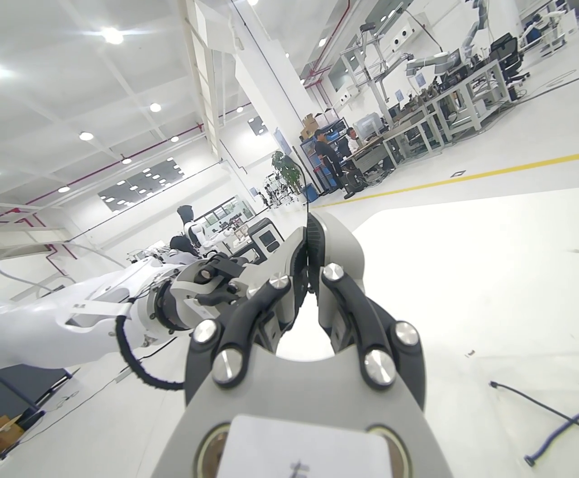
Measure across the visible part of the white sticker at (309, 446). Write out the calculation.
Actual size ≈ 3.6 cm
Edge pixels: (225, 446), (387, 446)
Size in the image = 387 − 225 = 162 px
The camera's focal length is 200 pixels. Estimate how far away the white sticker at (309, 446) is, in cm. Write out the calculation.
Depth = focal length × actual size ÷ size in the image = 200 × 3.6 ÷ 162 = 4.4 cm
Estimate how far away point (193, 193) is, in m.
6.306
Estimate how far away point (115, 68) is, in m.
4.003
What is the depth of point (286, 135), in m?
4.499
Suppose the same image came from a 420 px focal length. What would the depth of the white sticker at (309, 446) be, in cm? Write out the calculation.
Depth = focal length × actual size ÷ size in the image = 420 × 3.6 ÷ 162 = 9.3 cm
